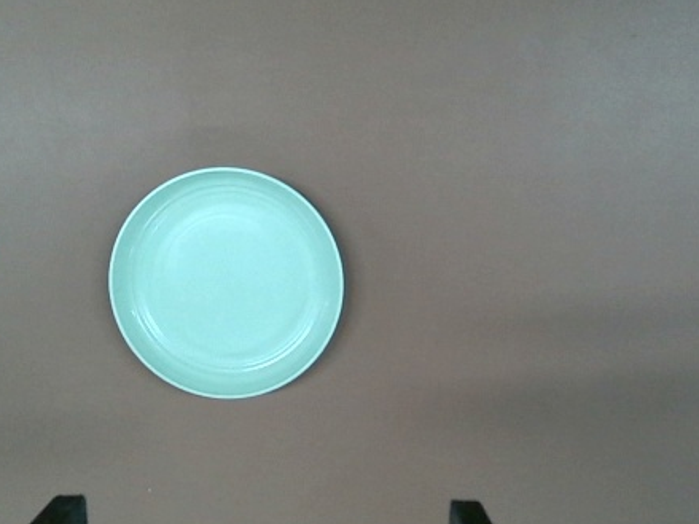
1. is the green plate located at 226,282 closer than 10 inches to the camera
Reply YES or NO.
NO
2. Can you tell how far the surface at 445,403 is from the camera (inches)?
22.2 inches
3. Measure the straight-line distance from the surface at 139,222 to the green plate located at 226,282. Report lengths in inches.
3.5 inches
